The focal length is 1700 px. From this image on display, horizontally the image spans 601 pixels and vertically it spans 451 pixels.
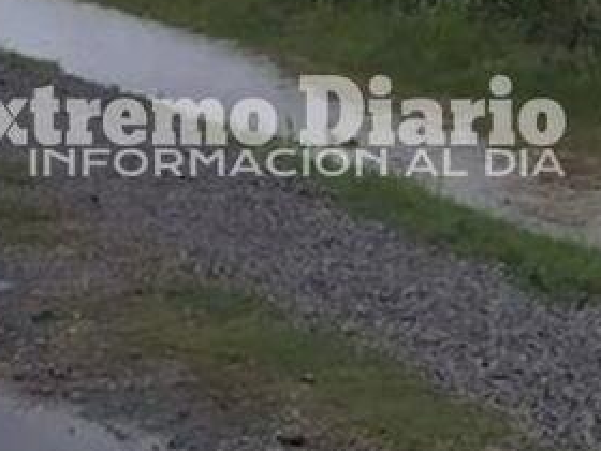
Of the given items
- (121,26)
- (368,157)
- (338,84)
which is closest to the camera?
(368,157)

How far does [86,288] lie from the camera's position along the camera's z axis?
8.12 meters

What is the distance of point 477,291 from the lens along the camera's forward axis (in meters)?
8.40

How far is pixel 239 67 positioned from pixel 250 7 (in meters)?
3.77

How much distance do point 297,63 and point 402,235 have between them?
9.44 meters

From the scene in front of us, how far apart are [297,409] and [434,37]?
39.0 ft

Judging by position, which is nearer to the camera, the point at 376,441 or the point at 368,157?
the point at 376,441

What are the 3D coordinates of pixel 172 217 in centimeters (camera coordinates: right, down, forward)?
(-75, -4, 996)

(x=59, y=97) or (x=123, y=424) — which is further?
(x=59, y=97)

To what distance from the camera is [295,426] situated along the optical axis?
20.4 feet

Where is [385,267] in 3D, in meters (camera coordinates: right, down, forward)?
(0.44, 0.22, 8.88)

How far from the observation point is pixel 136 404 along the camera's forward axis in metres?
6.51

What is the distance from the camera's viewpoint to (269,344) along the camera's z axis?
7201 mm

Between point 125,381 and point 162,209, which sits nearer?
point 125,381

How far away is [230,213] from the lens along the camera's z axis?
10185 mm

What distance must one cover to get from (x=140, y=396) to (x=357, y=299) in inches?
71.1

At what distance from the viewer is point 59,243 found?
9.17 metres

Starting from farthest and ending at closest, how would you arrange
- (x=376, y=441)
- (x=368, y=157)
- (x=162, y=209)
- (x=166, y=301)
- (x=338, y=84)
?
(x=338, y=84), (x=368, y=157), (x=162, y=209), (x=166, y=301), (x=376, y=441)

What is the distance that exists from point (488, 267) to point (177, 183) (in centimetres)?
290

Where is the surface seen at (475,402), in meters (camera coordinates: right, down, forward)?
(0.66, 0.67, 6.50)

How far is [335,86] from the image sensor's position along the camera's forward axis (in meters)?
17.5

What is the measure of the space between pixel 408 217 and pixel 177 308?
2.70m

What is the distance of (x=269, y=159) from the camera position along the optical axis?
40.0 ft
